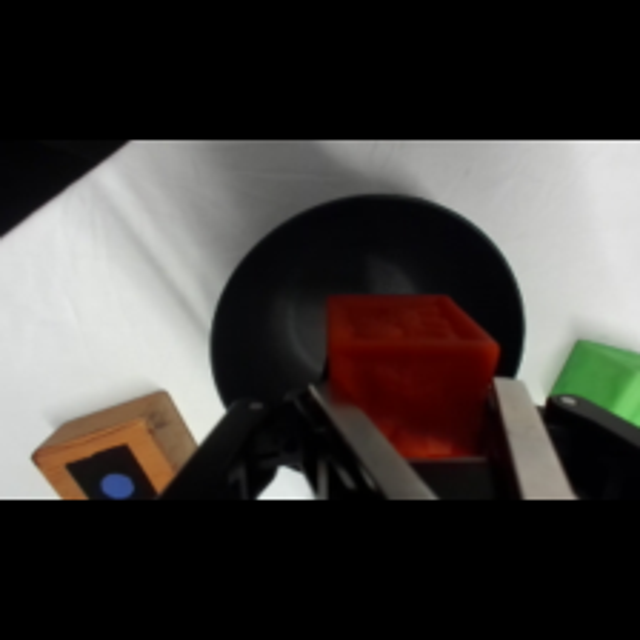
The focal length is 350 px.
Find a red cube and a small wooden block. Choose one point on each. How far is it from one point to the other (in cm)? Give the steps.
Red cube: at (407, 358), depth ≈ 10.7 cm
Small wooden block: at (118, 458), depth ≈ 23.7 cm
Gap in the image plane ≈ 18.5 cm
Depth gap = 23.7 − 10.7 = 13.0 cm
Distance = √(gap in the image plane² + depth gap²) = √(18.5² + 13.0²) = 22.6 cm
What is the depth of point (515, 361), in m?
0.192
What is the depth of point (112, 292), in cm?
23.6
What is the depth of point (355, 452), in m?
0.080
